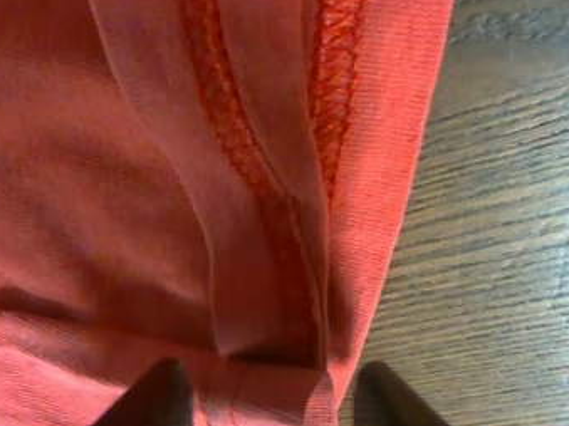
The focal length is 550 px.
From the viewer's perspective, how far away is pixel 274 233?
95mm

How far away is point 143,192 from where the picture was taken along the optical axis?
10.0 centimetres

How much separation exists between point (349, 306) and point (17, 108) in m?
0.070

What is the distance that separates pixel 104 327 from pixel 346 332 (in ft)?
0.165

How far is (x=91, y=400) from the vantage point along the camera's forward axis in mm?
120

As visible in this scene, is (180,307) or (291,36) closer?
(291,36)

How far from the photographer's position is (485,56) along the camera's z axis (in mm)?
81

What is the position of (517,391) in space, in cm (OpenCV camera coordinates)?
(4.5, 3.4, 10.7)

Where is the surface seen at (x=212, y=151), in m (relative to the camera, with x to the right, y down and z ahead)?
(-0.012, -0.010, 0.092)

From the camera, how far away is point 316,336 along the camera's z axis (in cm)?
10.0

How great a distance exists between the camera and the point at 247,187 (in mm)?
93

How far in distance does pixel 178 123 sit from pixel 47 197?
1.31 inches

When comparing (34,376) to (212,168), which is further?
(34,376)

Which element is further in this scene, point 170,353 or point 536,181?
point 170,353

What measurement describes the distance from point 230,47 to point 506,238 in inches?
2.20

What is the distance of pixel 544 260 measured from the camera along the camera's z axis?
9.4 cm

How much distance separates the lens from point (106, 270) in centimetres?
10.9

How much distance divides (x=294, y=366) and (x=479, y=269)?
38 millimetres

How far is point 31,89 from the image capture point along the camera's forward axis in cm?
9.4

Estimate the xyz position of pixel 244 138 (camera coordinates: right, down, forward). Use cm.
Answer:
(-0.7, -1.2, 9.0)
